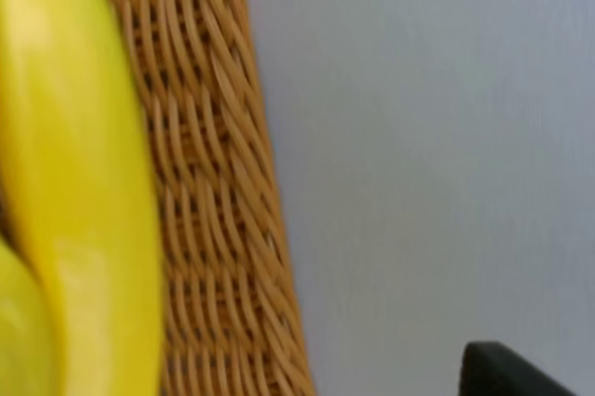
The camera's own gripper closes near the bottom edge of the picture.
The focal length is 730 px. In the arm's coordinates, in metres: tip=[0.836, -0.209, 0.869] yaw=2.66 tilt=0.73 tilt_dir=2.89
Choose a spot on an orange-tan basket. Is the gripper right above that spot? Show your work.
Orange-tan basket: at (207, 143)
Spot straight below the gripper: (53, 288)
Offset right in the image ≈ 0.044 m
Offset up in the image ≈ 0.028 m
Image right, in the arm's axes = (cos(yaw), sin(yaw)) = (cos(2.66), sin(2.66)) = (-0.886, 0.463)
Image up, in the arm's axes = (-sin(yaw), cos(yaw)) = (-0.463, -0.886)
Move = offset right × image right + offset up × image up = 0.044 × (-0.886, 0.463) + 0.028 × (-0.463, -0.886) = (-0.052, -0.004) m
Target = tip + move = (0.836, -0.209) + (-0.052, -0.004) = (0.784, -0.213) m
Distance to move = √((-0.052)² + (-0.004)²) = 0.052 m
Lined up (within 0.02 m)? 0.052 ≥ 0.02, so no
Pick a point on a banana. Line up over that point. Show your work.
Banana: at (75, 204)
Spot straight below the gripper: (53, 288)
Offset right in the image ≈ 0.006 m
Offset up in the image ≈ 0.018 m
Image right, in the arm's axes = (cos(yaw), sin(yaw)) = (cos(2.66), sin(2.66)) = (-0.886, 0.463)
Image up, in the arm's axes = (-sin(yaw), cos(yaw)) = (-0.463, -0.886)
Move = offset right × image right + offset up × image up = 0.006 × (-0.886, 0.463) + 0.018 × (-0.463, -0.886) = (-0.014, -0.013) m
Target = tip + move = (0.836, -0.209) + (-0.014, -0.013) = (0.822, -0.222) m
Distance to move = √((-0.014)² + (-0.013)²) = 0.019 m
Lined up before the move (within 0.02 m)? 0.019 < 0.02, so yes
